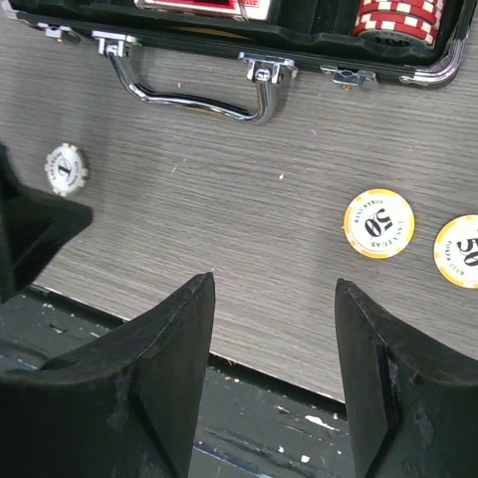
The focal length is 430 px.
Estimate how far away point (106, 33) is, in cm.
25.9
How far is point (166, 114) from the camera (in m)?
0.291
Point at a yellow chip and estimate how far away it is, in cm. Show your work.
Location: (378, 221)
Opposite edges: (344, 224), (413, 224)
Apparent span = 413 - 344 = 69 px
Actual span ~ 3.9 cm
Distance from the camera = focal length * actual span / apparent span = 430 * 3.9 / 69 = 24.3 cm
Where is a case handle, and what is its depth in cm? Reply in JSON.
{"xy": [267, 70], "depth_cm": 23.1}
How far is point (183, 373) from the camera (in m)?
0.105
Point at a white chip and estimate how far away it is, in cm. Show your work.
Location: (65, 161)
Opposite edges: (57, 147), (75, 192)
Apparent span = sqrt((75 - 57)**2 + (192 - 147)**2) = 48 px
Actual span ~ 3.7 cm
Distance from the camera = focal length * actual span / apparent span = 430 * 3.7 / 48 = 33.1 cm
